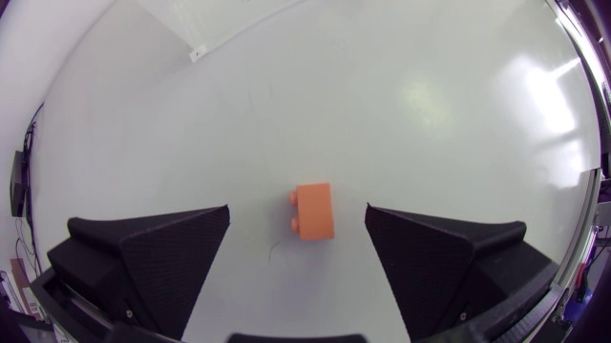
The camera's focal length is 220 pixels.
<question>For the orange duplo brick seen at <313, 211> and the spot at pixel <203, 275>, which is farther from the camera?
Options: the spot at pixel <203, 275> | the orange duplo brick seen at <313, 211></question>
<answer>the orange duplo brick seen at <313, 211></answer>
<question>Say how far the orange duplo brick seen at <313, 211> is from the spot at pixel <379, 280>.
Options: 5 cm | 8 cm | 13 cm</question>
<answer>8 cm</answer>
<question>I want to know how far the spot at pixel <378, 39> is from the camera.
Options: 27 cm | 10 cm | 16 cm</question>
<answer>16 cm</answer>
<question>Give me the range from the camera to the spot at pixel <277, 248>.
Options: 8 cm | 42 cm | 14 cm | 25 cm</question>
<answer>14 cm</answer>
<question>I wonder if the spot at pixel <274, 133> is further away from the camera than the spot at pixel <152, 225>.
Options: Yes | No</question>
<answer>Yes</answer>
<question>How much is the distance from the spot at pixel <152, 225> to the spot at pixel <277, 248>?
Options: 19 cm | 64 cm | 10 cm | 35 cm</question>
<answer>10 cm</answer>
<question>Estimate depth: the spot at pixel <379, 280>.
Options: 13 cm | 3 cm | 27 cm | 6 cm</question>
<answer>13 cm</answer>
